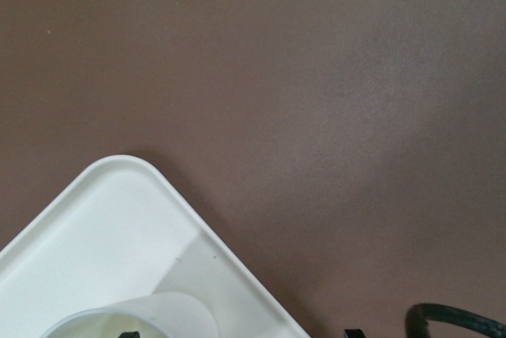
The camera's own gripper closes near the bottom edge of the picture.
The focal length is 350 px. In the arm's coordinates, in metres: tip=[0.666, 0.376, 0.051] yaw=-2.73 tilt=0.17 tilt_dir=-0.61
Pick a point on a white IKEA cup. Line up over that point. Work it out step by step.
White IKEA cup: pixel (176, 326)
Where the gripper would land: (254, 309)
Offset right in the picture ≈ -0.029 m
Offset up in the picture ≈ 0.007 m (measured parallel to the ground, though from here the point appears below the landing spot)
Picture right, in the arm's axes = (cos(yaw), sin(yaw)) = (cos(-2.73), sin(-2.73)) = (-0.916, -0.400)
Picture up, in the arm's axes = (-sin(yaw), cos(yaw)) = (0.400, -0.916)
Move = offset right × picture right + offset up × picture up = -0.029 × (-0.916, -0.400) + 0.007 × (0.400, -0.916) = (0.029, 0.005) m
Target = tip + move = (0.666, 0.376) + (0.029, 0.005) = (0.695, 0.381) m
Distance to move = √(0.029² + 0.005²) = 0.029 m
Already lined up (within 0.02 m)? 0.029 ≥ 0.02, so no
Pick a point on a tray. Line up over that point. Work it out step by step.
Tray: pixel (118, 237)
Where the gripper would land: (254, 309)
Offset right in the picture ≈ -0.086 m
Offset up in the picture ≈ 0.046 m
Picture right, in the arm's axes = (cos(yaw), sin(yaw)) = (cos(-2.73), sin(-2.73)) = (-0.916, -0.400)
Picture up, in the arm's axes = (-sin(yaw), cos(yaw)) = (0.400, -0.916)
Move = offset right × picture right + offset up × picture up = -0.086 × (-0.916, -0.400) + 0.046 × (0.400, -0.916) = (0.097, -0.008) m
Target = tip + move = (0.666, 0.376) + (0.097, -0.008) = (0.763, 0.368) m
Distance to move = √(0.097² + (-0.008)²) = 0.097 m
Already lined up (within 0.02 m)? 0.097 ≥ 0.02, so no
